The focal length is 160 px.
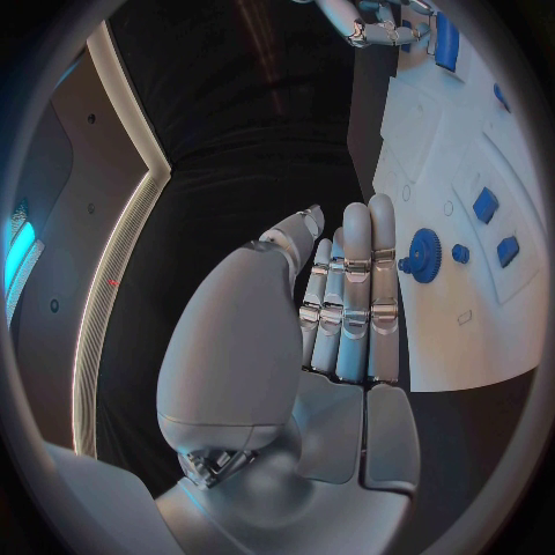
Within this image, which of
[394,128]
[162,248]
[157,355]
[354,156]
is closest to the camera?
[394,128]

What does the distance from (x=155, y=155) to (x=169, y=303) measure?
1282mm

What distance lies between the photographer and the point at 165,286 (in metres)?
0.826

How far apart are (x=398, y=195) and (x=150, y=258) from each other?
136.1 centimetres

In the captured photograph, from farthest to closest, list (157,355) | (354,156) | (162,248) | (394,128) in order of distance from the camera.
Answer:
(162,248) > (157,355) > (354,156) > (394,128)

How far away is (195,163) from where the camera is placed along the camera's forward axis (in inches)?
45.56

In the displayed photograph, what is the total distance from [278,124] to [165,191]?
1114 millimetres

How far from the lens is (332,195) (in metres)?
0.803

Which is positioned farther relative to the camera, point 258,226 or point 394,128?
point 258,226

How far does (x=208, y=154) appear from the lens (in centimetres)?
115.1

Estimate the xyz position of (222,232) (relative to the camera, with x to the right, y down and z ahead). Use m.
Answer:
(-0.332, -0.208, 0.862)

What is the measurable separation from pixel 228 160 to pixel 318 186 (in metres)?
0.721

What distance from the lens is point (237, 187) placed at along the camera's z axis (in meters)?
0.953

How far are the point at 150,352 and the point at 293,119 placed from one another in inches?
58.23

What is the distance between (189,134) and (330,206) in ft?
4.385

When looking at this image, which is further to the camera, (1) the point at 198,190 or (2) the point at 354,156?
(1) the point at 198,190

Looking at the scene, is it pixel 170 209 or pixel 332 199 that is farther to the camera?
pixel 170 209

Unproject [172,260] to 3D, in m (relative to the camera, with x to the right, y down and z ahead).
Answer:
(-0.689, -0.089, 0.875)

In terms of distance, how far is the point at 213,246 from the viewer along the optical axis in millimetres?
845

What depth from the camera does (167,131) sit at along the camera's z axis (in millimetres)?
1037

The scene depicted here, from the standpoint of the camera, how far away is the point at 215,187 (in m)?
1.004

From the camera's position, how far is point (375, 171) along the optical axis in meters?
0.318

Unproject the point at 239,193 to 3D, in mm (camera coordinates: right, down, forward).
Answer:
(-256, -430, 934)
